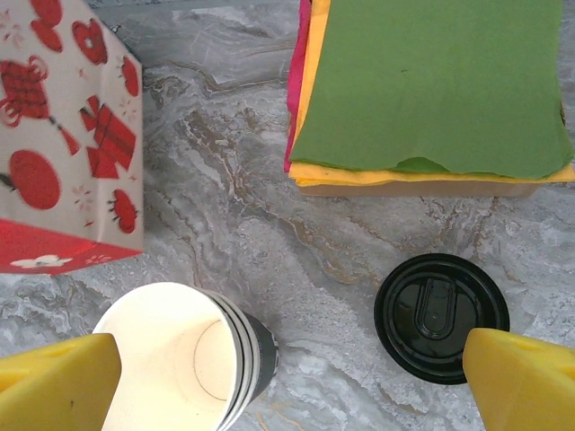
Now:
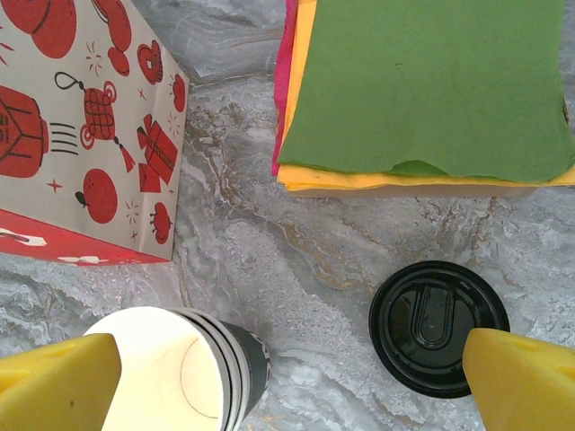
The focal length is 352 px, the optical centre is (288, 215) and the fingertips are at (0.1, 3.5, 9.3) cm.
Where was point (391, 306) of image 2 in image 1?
[395, 298]
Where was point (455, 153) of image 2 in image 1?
[456, 152]
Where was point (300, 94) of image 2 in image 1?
[311, 98]
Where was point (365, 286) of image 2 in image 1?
[371, 281]
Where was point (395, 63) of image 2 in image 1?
[401, 70]
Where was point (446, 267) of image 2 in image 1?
[449, 260]
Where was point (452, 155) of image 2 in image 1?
[454, 153]
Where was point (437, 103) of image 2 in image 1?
[440, 106]
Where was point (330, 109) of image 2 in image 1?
[339, 112]
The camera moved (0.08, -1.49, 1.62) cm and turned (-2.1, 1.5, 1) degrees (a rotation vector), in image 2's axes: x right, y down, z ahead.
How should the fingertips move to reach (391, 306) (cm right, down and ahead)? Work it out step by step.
Match in image 1: (395, 298)
Lens distortion: small
Without the rotation = (395, 298) rotated by (2.1, -1.5, -1) degrees = (386, 282)
Shift in y = 282 - 306 = -24 px
Pixels from centre = 282 - 215 = 67 px
Depth = (focal length * move down - pixels from centre * move ahead) / shift = (352 * (-1.49) - 67 * 1.62) / (-24) = (-524.48 - 108.54) / (-24) = -633.02 / (-24) = 26.4 cm
Right of the camera = (x - centre x) * depth / focal length = (391 - 288) * 26.4 / 352 = 7.7 cm
Down from the camera = (y - centre y) * depth / focal length = (306 - 215) * 26.4 / 352 = 6.8 cm
Offset = (right, down, depth) - fingertips = (7.7, 6.8, 26.4) - (0.1, 3.5, 9.3) = (7.6, 3.3, 17.1) cm
Between the fingers? no
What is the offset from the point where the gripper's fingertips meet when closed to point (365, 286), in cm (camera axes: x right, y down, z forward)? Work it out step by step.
Match in image 1: (371, 281)
Lens distortion: small
Without the rotation = (371, 281) rotated by (2.1, -1.5, -1) degrees = (362, 266)
Shift in y = 266 - 286 = -20 px
Pixels from centre = 266 - 215 = 51 px
Depth = (focal length * move down - pixels from centre * move ahead) / shift = (352 * (-1.49) - 51 * 1.62) / (-20) = (-524.48 - 82.62) / (-20) = -607.1 / (-20) = 30.4 cm
Right of the camera = (x - centre x) * depth / focal length = (365 - 288) * 30.4 / 352 = 6.6 cm
Down from the camera = (y - centre y) * depth / focal length = (286 - 215) * 30.4 / 352 = 6.1 cm
Offset = (right, down, depth) - fingertips = (6.6, 6.1, 30.4) - (0.1, 3.5, 9.3) = (6.5, 2.6, 21.1) cm
Between the fingers? no
